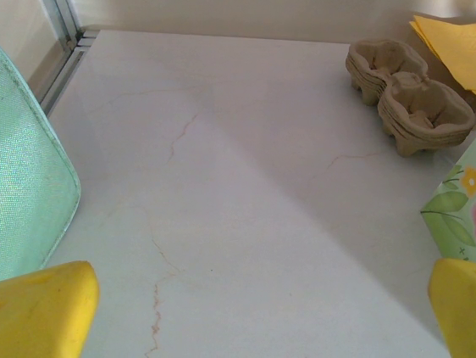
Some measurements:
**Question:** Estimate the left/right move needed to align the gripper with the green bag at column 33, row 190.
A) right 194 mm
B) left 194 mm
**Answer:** B)

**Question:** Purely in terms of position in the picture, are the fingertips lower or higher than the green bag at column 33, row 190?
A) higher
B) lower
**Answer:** B)

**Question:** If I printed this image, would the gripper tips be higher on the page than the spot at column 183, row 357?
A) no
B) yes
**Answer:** B)

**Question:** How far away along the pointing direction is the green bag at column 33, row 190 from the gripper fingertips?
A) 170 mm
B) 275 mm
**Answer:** A)

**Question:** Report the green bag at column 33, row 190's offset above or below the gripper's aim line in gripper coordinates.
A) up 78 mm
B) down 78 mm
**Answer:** B)

